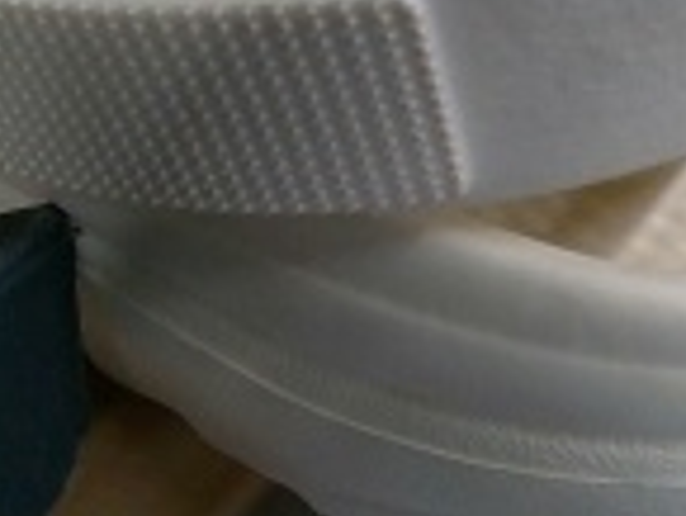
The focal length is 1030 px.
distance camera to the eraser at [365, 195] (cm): not in frame
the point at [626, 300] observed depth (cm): 7
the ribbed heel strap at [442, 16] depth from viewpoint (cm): 6
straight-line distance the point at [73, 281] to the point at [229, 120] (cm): 3
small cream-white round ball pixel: can't see any small cream-white round ball
